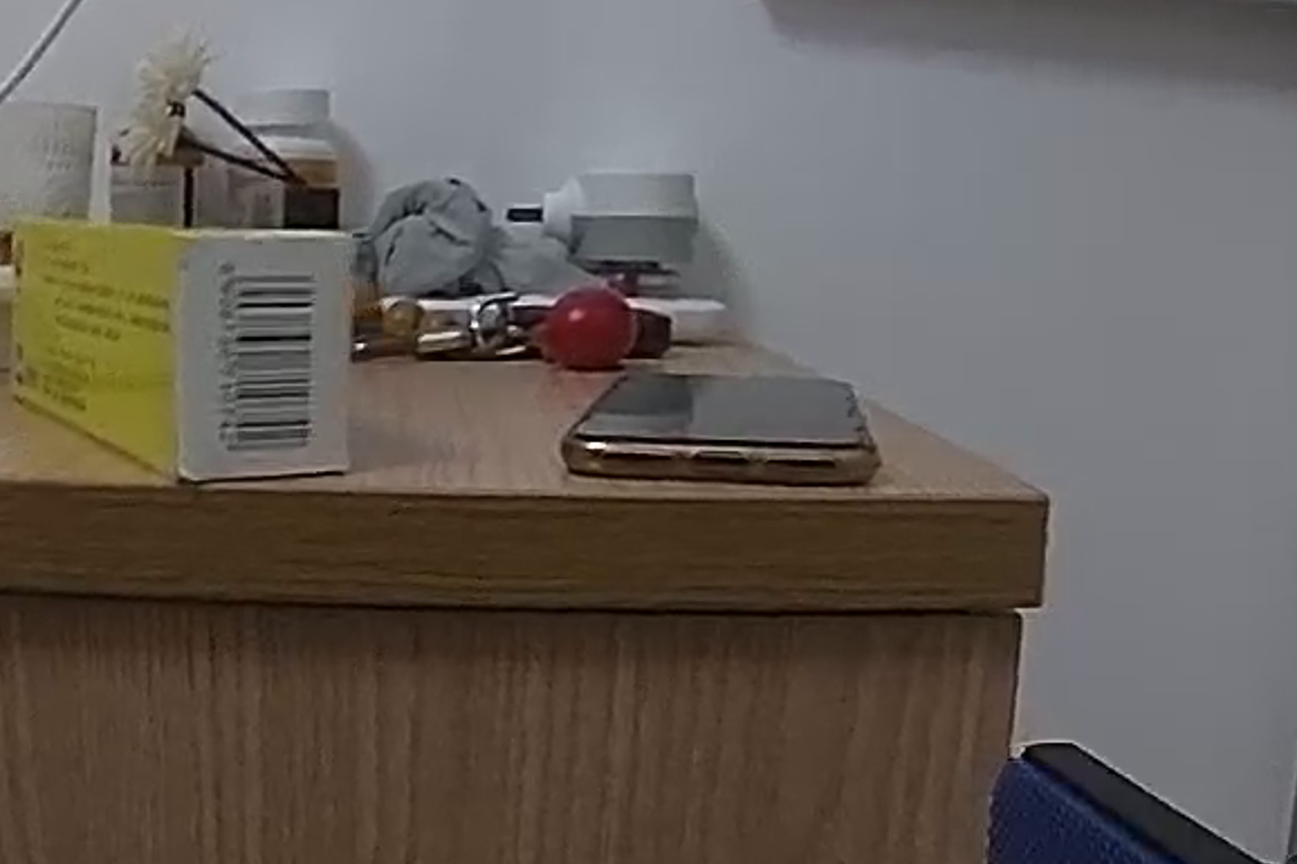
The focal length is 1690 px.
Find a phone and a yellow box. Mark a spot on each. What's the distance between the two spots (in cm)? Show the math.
Phone: at (721, 429), depth: about 37.8 cm
Yellow box: at (194, 355), depth: about 34.5 cm
Gap in the image plane: about 11.5 cm
Depth gap = 37.8 - 34.5 = 3.3 cm
Total distance = sqrt(gap in the image plane^2 + depth gap^2) = sqrt(11.5^2 + 3.3^2) = 12.0 cm
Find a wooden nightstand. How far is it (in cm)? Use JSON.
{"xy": [238, 822], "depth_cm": 36.4}
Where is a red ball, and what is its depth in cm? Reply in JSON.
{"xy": [591, 322], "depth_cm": 59.3}
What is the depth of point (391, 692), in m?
0.360
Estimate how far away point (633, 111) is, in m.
0.791
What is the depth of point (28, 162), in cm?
69.7
